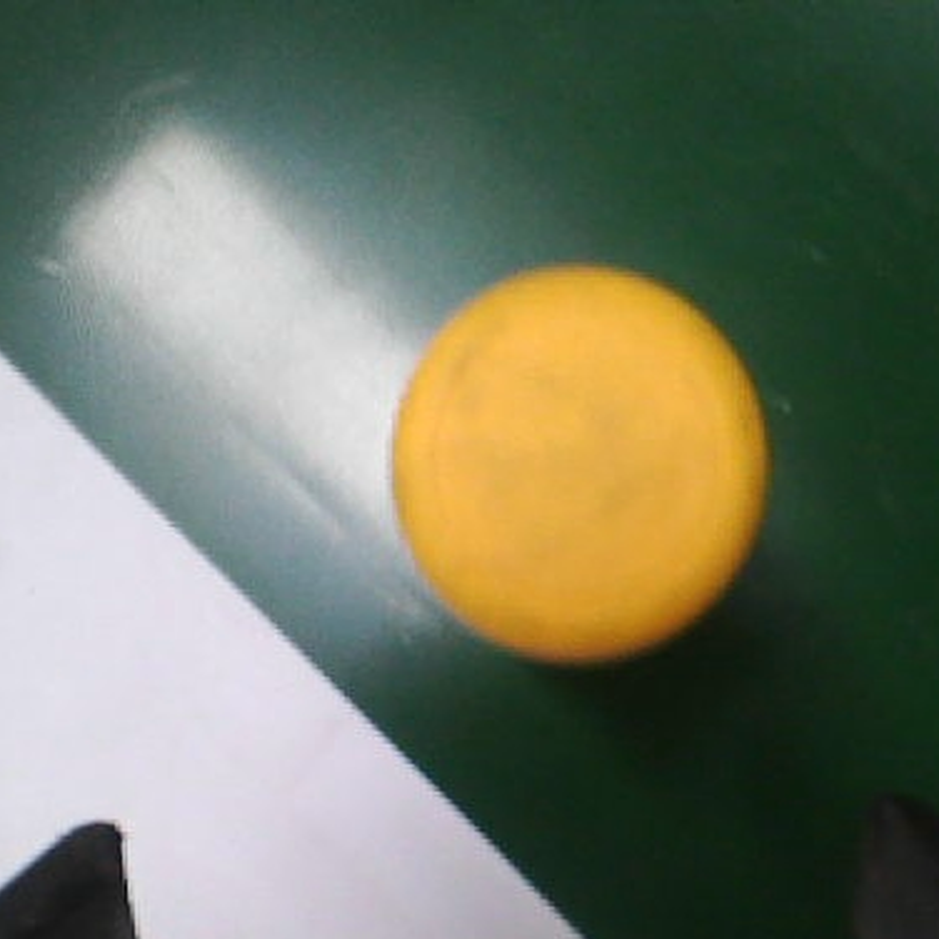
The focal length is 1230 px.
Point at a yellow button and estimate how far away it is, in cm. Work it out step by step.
Location: (580, 435)
Edges: (580, 265), (580, 663)
Size in pixels = 663 - 265 = 398 px
True size ≈ 3.3 cm
Depth = focal length · true size / size in pixels = 1230 · 3.3 / 398 = 10.2 cm
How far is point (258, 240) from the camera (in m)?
0.199
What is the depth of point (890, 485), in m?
0.189
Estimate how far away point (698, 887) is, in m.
0.190
